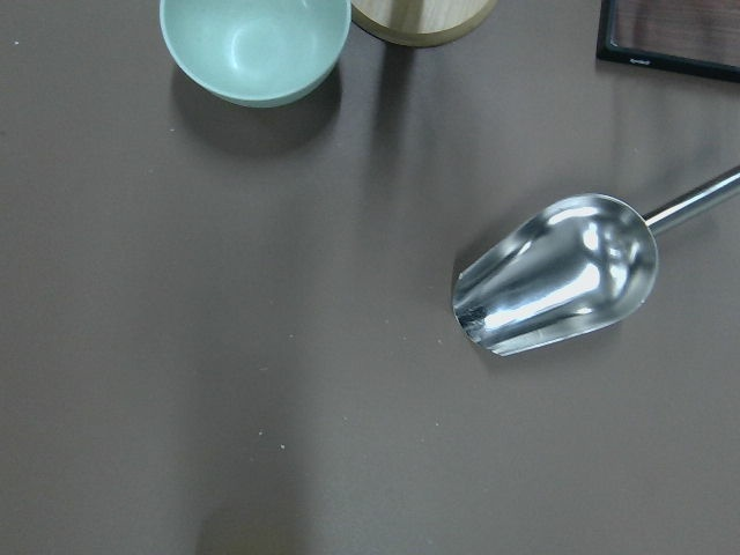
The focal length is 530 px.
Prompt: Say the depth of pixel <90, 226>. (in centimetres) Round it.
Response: 41 centimetres

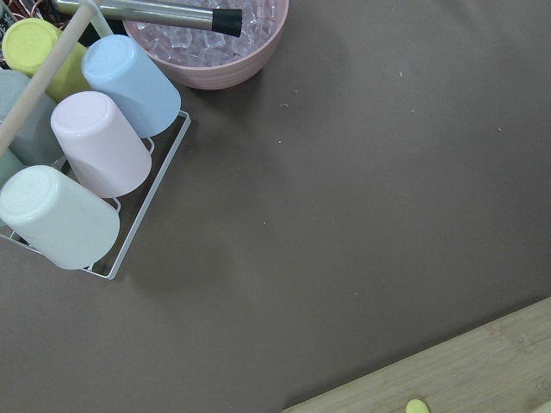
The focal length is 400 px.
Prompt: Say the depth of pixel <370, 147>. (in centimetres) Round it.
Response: 52 centimetres

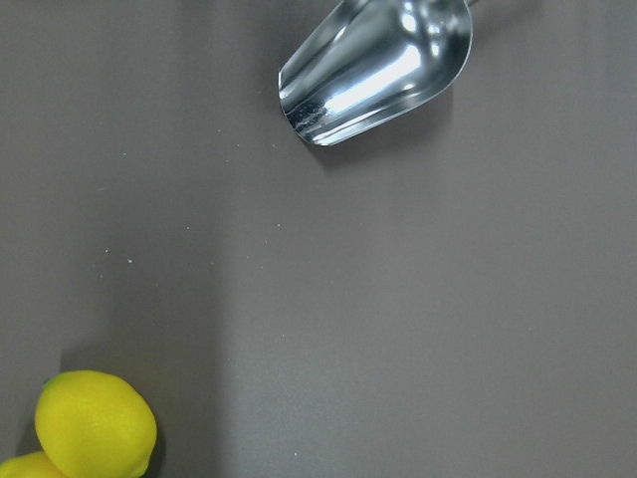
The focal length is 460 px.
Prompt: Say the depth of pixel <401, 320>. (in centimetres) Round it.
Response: 37 centimetres

